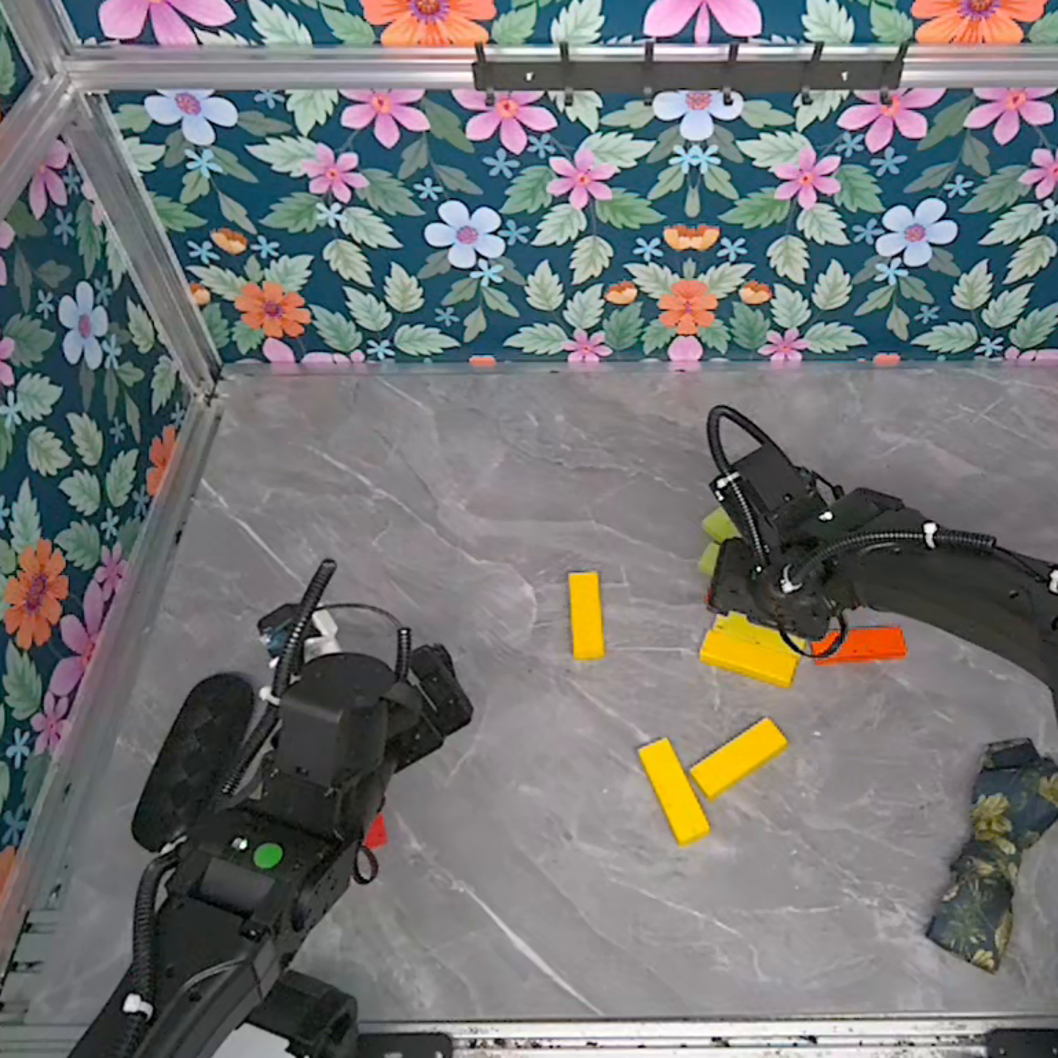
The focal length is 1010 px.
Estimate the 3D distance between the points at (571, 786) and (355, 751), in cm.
33.4
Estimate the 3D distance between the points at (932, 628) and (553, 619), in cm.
45.8
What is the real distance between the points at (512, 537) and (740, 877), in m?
0.420
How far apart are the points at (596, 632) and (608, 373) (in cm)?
37.4
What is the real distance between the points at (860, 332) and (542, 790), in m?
0.665
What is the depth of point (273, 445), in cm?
115.6
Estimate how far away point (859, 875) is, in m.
0.853
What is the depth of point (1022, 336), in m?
1.237
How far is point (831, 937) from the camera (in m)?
0.826
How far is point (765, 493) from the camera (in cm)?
77.5
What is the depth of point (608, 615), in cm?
100.7
